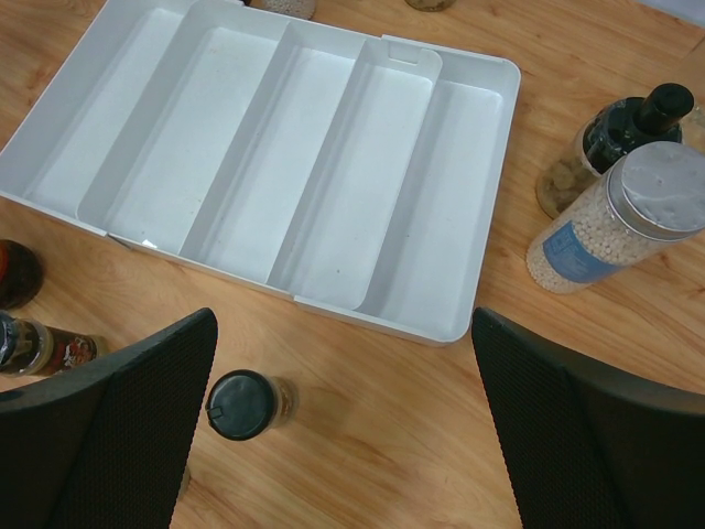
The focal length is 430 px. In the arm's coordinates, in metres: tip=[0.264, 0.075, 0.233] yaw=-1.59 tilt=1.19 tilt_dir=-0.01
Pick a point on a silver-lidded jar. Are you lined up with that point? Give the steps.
Silver-lidded jar: at (644, 208)
Where the gripper would land, going straight down: (352, 371)
Gap right in the picture: about 0.164 m
Gap up in the picture: about 0.074 m
Picture right, in the arm's axes = (cos(yaw), sin(yaw)) = (cos(-1.59), sin(-1.59)) = (-0.019, -1.000)
Picture up, in the arm's axes = (-sin(yaw), cos(yaw)) = (1.000, -0.019)
Move = gap right * picture right + gap up * picture up = 0.164 * (-0.019, -1.000) + 0.074 * (1.000, -0.019) = (0.071, -0.165) m
Target = tip + move = (0.264, 0.075) + (0.071, -0.165) = (0.335, -0.090) m
Length of the move = sqrt(0.071^2 + (-0.165)^2) = 0.180 m
Lined up (within 0.02 m)? 0.180 >= 0.02, so no
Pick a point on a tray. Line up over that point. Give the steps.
Tray: at (314, 164)
Where the gripper would land, going straight down: (352, 371)
Gap right in the picture: about -0.035 m
Gap up in the picture: about 0.185 m
Picture right, in the arm's axes = (cos(yaw), sin(yaw)) = (cos(-1.59), sin(-1.59)) = (-0.019, -1.000)
Picture up, in the arm's axes = (-sin(yaw), cos(yaw)) = (1.000, -0.019)
Move = gap right * picture right + gap up * picture up = -0.035 * (-0.019, -1.000) + 0.185 * (1.000, -0.019) = (0.186, 0.031) m
Target = tip + move = (0.264, 0.075) + (0.186, 0.031) = (0.450, 0.106) m
Length of the move = sqrt(0.186^2 + 0.031^2) = 0.189 m
Lined up already (within 0.02 m)? 0.189 >= 0.02, so no
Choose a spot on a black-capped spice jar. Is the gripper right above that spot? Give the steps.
Black-capped spice jar: at (250, 402)
Where the gripper would land, going straight down: (352, 371)
Gap right in the picture: about -0.060 m
Gap up in the picture: about -0.026 m
Picture right, in the arm's axes = (cos(yaw), sin(yaw)) = (cos(-1.59), sin(-1.59)) = (-0.019, -1.000)
Picture up, in the arm's axes = (-sin(yaw), cos(yaw)) = (1.000, -0.019)
Move = gap right * picture right + gap up * picture up = -0.060 * (-0.019, -1.000) + (-0.026) * (1.000, -0.019) = (-0.025, 0.060) m
Target = tip + move = (0.264, 0.075) + (-0.025, 0.060) = (0.239, 0.135) m
Length of the move = sqrt((-0.025)^2 + 0.060^2) = 0.065 m
Lined up (within 0.02 m)? 0.065 >= 0.02, so no
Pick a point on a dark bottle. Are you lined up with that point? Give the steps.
Dark bottle: at (20, 267)
Where the gripper would land, going straight down: (352, 371)
Gap right in the picture: about -0.291 m
Gap up in the picture: about 0.086 m
Picture right, in the arm's axes = (cos(yaw), sin(yaw)) = (cos(-1.59), sin(-1.59)) = (-0.019, -1.000)
Picture up, in the arm's axes = (-sin(yaw), cos(yaw)) = (1.000, -0.019)
Move = gap right * picture right + gap up * picture up = -0.291 * (-0.019, -1.000) + 0.086 * (1.000, -0.019) = (0.092, 0.289) m
Target = tip + move = (0.264, 0.075) + (0.092, 0.289) = (0.356, 0.364) m
Length of the move = sqrt(0.092^2 + 0.289^2) = 0.303 m
Lined up (within 0.02 m)? 0.303 >= 0.02, so no
